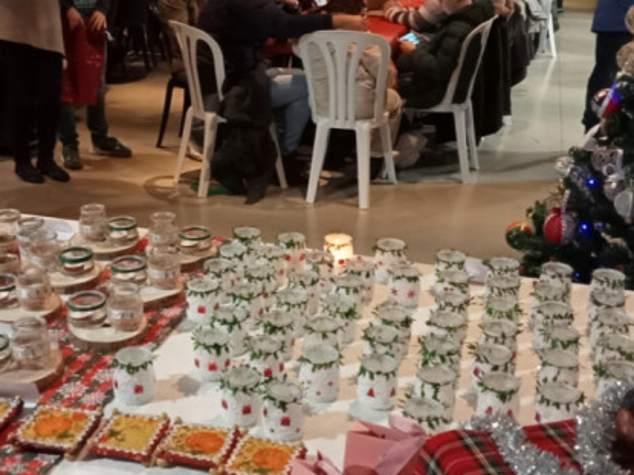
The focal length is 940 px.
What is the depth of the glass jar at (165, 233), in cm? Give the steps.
Opposite edges: (163, 211), (163, 249)
Physical size ≈ 9.0 cm
Size in pixels = 249 - 211 = 38 px
Distance from the camera = focal length * physical size / size in pixels = 940 * 9.0 / 38 = 222.6 cm
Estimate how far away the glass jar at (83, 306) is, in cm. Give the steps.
Opposite edges: (66, 307), (106, 307)
Physical size ≈ 8.1 cm
Size in pixels = 106 - 66 = 40 px
Distance from the camera = focal length * physical size / size in pixels = 940 * 8.1 / 40 = 190.3 cm
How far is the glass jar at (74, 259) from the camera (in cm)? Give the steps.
Opposite edges: (58, 261), (95, 261)
Physical size ≈ 8.2 cm
Size in pixels = 95 - 58 = 37 px
Distance from the camera = focal length * physical size / size in pixels = 940 * 8.2 / 37 = 208.3 cm
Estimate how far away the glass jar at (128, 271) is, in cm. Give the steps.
Opposite edges: (109, 268), (146, 268)
Physical size ≈ 8.0 cm
Size in pixels = 146 - 109 = 37 px
Distance from the camera = focal length * physical size / size in pixels = 940 * 8.0 / 37 = 203.2 cm
